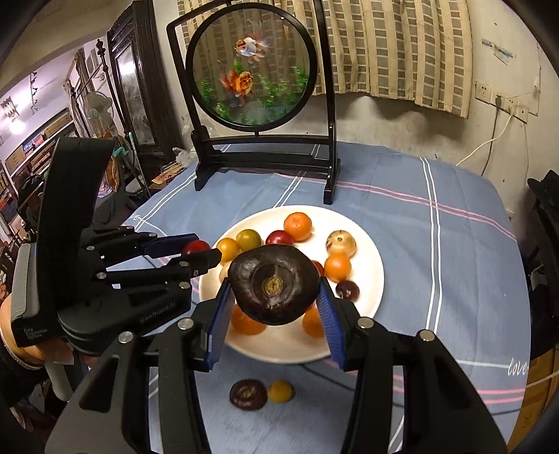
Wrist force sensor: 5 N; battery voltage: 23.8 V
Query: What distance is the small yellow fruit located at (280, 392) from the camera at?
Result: 18.4 centimeters
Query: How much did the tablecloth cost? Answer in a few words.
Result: Can't tell from the photo
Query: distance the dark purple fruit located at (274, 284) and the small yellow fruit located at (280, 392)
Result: 16.9 centimeters
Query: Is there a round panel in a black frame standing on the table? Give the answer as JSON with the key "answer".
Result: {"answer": "yes"}
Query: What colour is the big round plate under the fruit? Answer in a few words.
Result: White
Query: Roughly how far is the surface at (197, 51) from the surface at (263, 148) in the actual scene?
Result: 35.5 centimeters
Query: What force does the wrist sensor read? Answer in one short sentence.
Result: The wrist force sensor reads 5 N.
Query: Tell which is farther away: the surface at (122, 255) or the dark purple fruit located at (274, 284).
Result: the surface at (122, 255)
